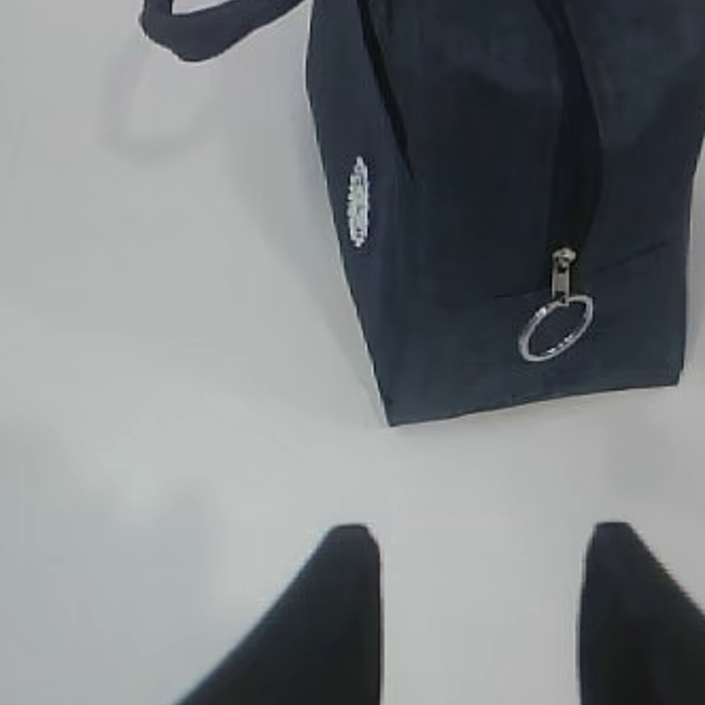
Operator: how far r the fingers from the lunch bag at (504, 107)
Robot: 204 millimeters.
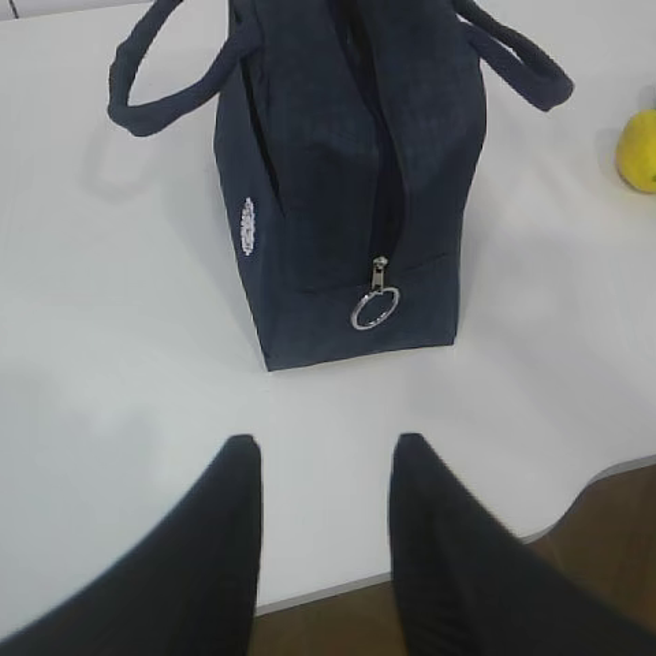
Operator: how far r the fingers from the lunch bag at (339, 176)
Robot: 206 millimeters.
